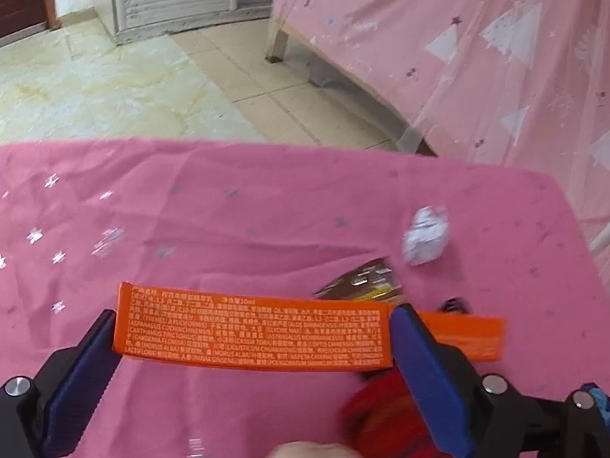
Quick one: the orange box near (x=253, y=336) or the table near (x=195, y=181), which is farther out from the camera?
the table
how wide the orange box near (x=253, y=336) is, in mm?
about 23 millimeters
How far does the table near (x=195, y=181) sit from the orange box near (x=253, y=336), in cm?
about 16.2 centimeters
